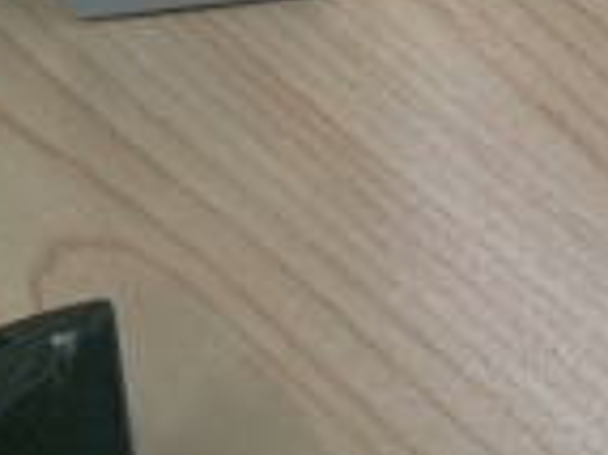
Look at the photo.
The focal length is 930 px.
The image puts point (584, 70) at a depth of 4.7 in.
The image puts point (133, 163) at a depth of 4.9 in.
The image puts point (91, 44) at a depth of 5.3 in.
